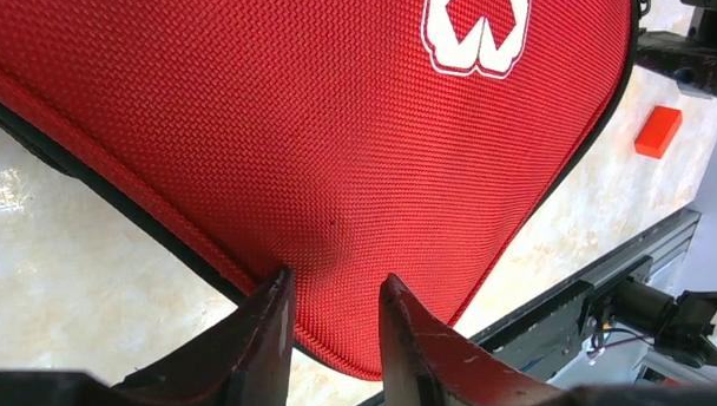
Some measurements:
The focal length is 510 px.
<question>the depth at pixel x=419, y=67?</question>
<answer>6 in</answer>
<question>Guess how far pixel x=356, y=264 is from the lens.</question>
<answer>6 in</answer>
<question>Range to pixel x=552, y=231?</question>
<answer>20 in</answer>
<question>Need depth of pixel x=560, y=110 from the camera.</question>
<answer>8 in</answer>
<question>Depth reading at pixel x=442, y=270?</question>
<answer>8 in</answer>
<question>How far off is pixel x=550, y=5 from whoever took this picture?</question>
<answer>7 in</answer>
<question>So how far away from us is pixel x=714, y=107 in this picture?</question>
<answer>29 in</answer>
